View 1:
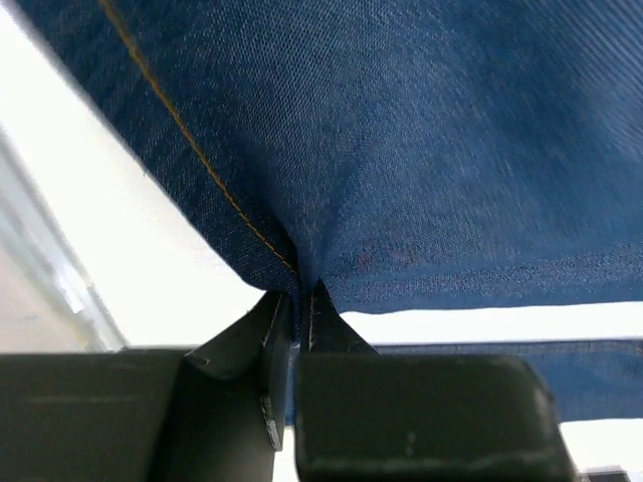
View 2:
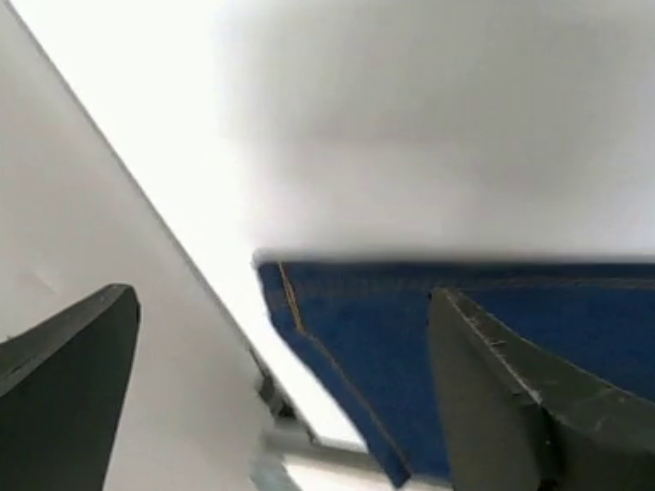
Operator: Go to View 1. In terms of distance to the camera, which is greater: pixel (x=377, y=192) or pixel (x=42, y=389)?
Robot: pixel (x=377, y=192)
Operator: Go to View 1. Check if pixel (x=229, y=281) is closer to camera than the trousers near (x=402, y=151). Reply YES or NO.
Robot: NO
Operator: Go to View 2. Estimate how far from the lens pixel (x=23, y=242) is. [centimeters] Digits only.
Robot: 28.9
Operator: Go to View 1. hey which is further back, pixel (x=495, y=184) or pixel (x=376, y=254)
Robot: pixel (x=376, y=254)
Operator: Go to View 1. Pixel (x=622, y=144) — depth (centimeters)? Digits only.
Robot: 10.3
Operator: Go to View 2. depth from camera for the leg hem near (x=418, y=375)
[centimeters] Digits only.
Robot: 28.1
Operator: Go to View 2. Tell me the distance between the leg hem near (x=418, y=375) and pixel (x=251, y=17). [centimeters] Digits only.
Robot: 16.5
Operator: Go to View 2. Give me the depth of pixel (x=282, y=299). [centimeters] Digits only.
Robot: 27.6
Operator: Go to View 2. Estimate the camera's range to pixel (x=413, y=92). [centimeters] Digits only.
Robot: 17.9
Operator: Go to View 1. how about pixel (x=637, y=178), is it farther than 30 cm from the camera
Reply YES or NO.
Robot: NO
